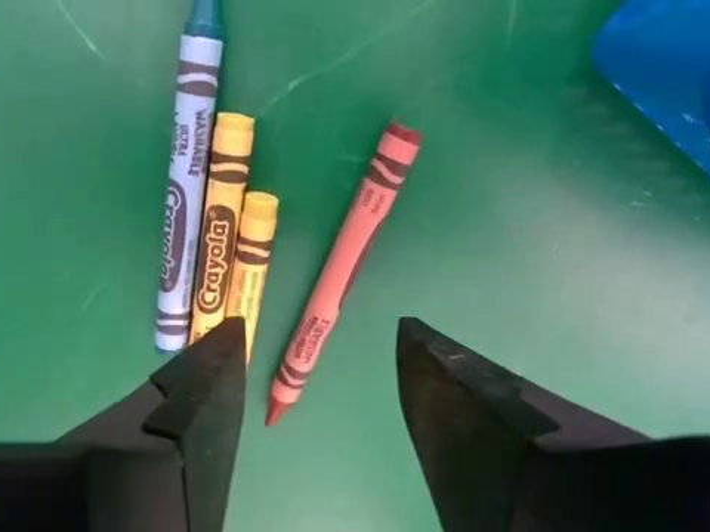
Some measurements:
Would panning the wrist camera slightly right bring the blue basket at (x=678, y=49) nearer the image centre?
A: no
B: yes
B: yes
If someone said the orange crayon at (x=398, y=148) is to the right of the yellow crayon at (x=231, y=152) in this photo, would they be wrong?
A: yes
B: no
B: no
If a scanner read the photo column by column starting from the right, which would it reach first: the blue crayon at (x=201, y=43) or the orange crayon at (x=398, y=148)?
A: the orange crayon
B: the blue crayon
A: the orange crayon
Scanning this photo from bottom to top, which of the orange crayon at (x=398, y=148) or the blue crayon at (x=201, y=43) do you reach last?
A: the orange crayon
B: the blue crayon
B: the blue crayon
